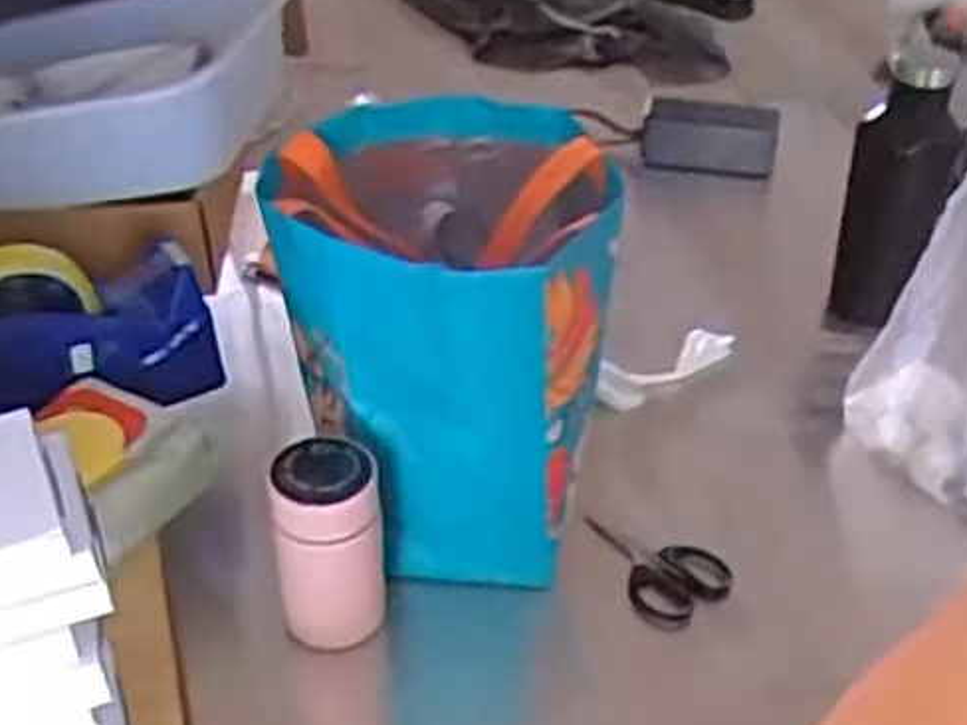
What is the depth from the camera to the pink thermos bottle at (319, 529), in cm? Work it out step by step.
Edge pixels: (319, 435), (337, 651)
Real span across the view ≈ 13.0 cm
Apparent span = √((337 − 319)² + (651 − 435)²) = 217 px
Focal length ≈ 1270 px
Distance from the camera = focal length × real span / apparent span = 1270 × 13.0 / 217 = 76.1 cm
